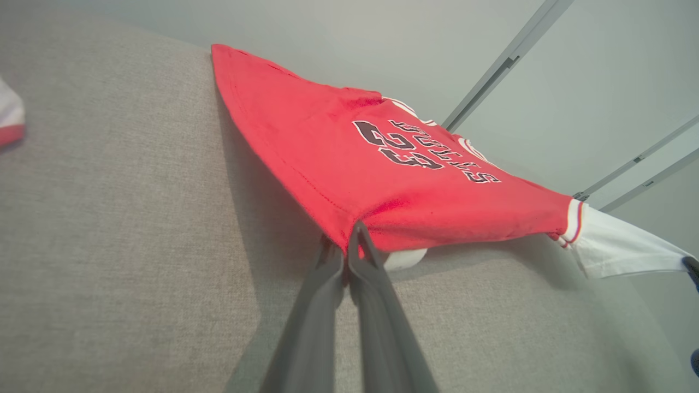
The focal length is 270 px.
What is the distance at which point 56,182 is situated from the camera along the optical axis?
0.425 ft

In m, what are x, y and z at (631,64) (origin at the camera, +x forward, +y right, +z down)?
(0.769, 0.864, -0.445)

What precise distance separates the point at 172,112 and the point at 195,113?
1.6cm

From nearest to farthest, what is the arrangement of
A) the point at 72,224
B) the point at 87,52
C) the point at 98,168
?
the point at 72,224 → the point at 98,168 → the point at 87,52

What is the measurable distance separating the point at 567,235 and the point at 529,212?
0.067 metres

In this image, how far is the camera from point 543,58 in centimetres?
71.3

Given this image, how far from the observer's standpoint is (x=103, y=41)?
8.50 inches

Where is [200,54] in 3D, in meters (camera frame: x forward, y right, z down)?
(0.271, -0.157, -0.160)

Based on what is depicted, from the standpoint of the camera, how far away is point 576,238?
26.8 centimetres

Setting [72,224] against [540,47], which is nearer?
[72,224]

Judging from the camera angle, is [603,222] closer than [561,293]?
Yes

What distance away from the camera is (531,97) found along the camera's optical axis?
813mm

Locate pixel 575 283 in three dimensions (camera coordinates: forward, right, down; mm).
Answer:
(354, 305, 103)

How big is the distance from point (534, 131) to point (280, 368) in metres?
1.148

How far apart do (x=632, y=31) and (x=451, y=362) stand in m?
1.058

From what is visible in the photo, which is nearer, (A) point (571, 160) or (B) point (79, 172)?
(B) point (79, 172)

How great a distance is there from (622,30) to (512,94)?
315mm

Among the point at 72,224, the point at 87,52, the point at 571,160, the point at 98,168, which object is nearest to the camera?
the point at 72,224

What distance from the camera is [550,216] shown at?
260 mm

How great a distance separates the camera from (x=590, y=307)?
0.339 metres

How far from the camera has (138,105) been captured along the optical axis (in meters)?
0.186

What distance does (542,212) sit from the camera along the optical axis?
10.00 inches

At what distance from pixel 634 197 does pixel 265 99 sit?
162.9 cm
